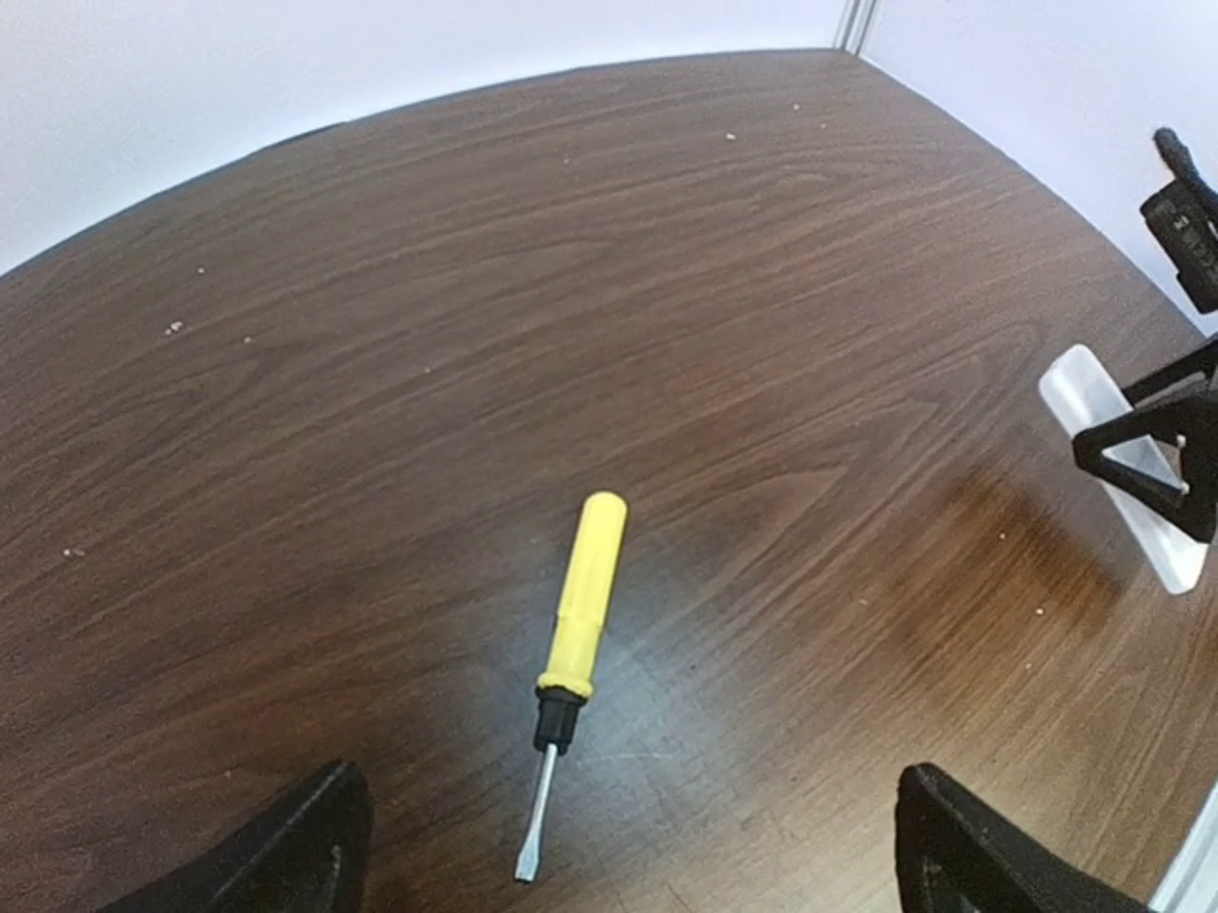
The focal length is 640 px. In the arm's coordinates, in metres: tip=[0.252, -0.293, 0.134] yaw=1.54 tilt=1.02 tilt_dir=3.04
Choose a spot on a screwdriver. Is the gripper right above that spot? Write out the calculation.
Screwdriver: pixel (564, 685)
Spot straight below the gripper: (591, 832)
Offset right in the picture ≈ -0.012 m
Offset up in the picture ≈ 0.050 m
Picture right, in the arm's axes = (cos(yaw), sin(yaw)) = (cos(1.54), sin(1.54)) = (0.031, 1.000)
Picture up, in the arm's axes = (-sin(yaw), cos(yaw)) = (-1.000, 0.031)
Move = offset right · picture right + offset up · picture up = -0.012 · (0.031, 1.000) + 0.050 · (-1.000, 0.031) = (-0.050, -0.010) m
New position = tip + move = (0.252, -0.293) + (-0.050, -0.010) = (0.202, -0.303) m
Length of the move = √((-0.050)² + (-0.010)²) = 0.051 m
Lined up (within 0.02 m)? 0.051 ≥ 0.02, so no
